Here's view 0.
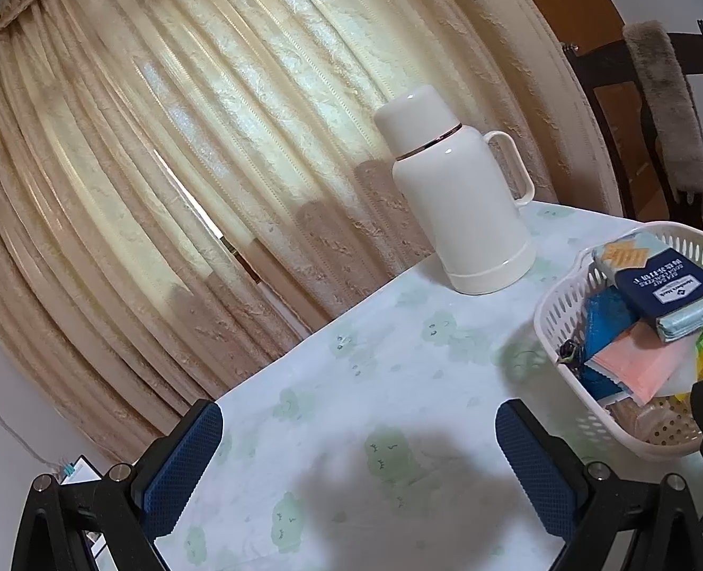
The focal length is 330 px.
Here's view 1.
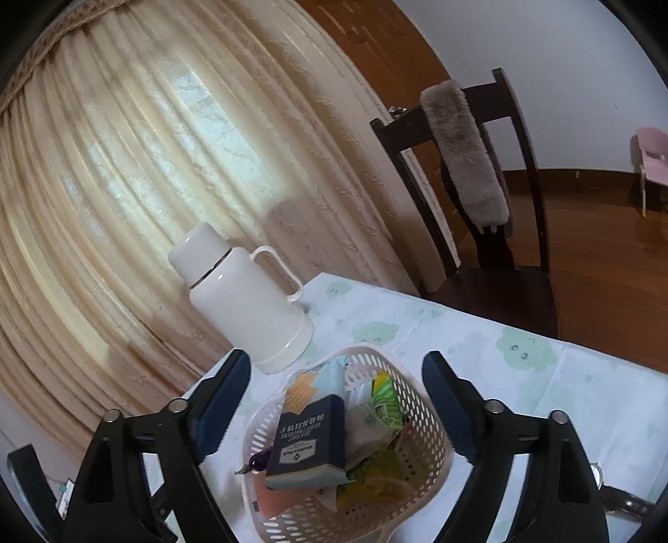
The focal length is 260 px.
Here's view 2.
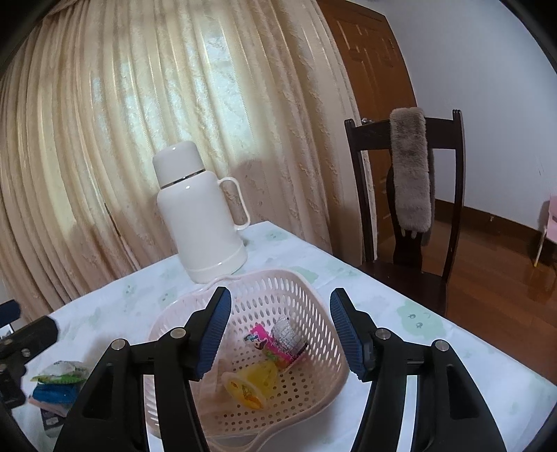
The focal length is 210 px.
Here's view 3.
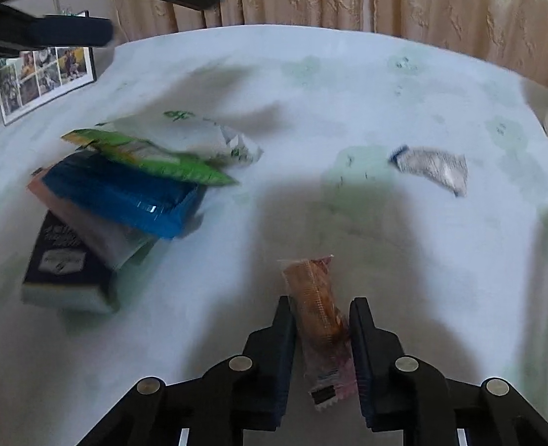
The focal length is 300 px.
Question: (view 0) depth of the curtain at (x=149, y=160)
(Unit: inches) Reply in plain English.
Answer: The depth is 27.5 inches.

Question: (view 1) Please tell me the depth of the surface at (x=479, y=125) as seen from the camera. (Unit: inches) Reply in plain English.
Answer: About 17.5 inches from the camera.

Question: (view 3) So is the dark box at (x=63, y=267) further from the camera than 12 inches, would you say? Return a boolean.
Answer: false

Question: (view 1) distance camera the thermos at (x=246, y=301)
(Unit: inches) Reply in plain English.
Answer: It's about 13.4 inches away.

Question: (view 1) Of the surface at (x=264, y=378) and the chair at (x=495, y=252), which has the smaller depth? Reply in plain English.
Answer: The surface at (x=264, y=378) is closer to the camera.

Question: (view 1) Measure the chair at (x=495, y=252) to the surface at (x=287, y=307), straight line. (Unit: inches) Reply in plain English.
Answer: Looks like 24.1 inches.

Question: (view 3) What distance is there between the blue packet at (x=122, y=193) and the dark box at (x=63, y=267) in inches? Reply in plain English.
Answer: It comes to 2.2 inches.

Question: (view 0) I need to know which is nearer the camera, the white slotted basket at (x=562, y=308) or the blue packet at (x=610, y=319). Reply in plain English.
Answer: Should be the blue packet.

